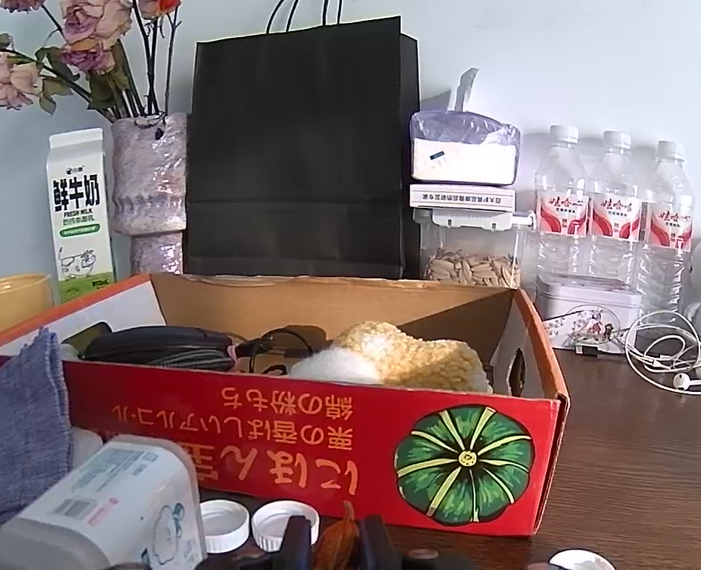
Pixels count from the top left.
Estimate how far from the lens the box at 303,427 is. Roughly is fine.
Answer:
0.23 m.
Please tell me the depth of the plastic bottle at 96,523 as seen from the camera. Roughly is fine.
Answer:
0.13 m.
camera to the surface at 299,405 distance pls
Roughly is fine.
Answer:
0.23 m.
